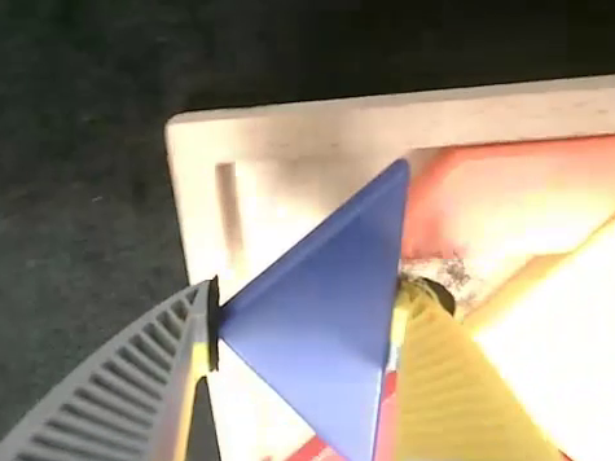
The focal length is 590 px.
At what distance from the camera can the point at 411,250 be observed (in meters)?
0.136

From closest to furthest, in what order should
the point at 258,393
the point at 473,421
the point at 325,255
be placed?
the point at 473,421 < the point at 325,255 < the point at 258,393

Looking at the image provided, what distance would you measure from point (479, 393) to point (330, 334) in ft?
0.101

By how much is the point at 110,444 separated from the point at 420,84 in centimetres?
8.9

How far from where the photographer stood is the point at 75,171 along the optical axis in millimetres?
133

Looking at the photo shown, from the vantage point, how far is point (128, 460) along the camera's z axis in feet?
0.261

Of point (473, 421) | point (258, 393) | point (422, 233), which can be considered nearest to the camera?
point (473, 421)

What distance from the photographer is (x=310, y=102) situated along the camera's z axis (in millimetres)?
124

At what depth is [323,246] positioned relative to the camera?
0.110m

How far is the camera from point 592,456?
0.160 metres

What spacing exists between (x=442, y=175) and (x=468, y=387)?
48 mm

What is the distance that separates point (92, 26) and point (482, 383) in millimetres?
101

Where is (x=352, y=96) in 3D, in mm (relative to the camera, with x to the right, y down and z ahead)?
(9, -28, 124)

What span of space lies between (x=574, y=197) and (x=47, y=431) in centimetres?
11.0

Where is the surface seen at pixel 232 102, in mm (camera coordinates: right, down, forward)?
(-16, -27, 125)

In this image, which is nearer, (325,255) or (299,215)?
(325,255)

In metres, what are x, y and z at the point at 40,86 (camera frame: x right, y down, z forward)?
(-0.058, -0.032, 0.124)

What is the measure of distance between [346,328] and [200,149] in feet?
0.162

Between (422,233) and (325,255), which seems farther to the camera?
(422,233)

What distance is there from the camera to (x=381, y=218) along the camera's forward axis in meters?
0.109

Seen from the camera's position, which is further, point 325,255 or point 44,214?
point 44,214

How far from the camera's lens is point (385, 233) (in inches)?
4.34

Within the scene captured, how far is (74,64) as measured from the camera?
0.401 feet
